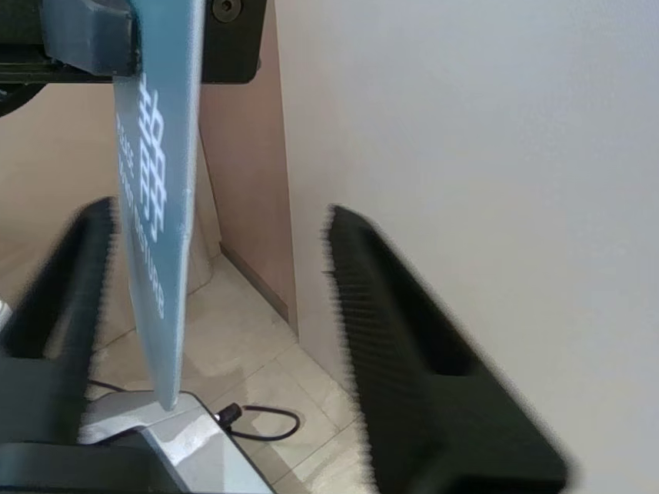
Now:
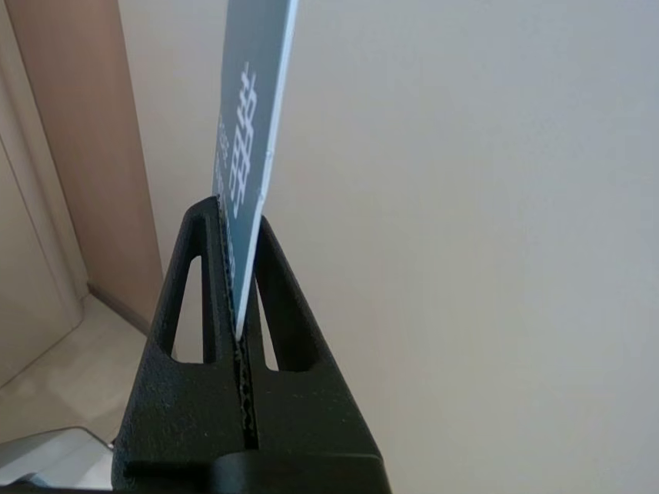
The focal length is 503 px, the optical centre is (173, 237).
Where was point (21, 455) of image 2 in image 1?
[133, 408]
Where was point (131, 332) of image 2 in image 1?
[256, 297]
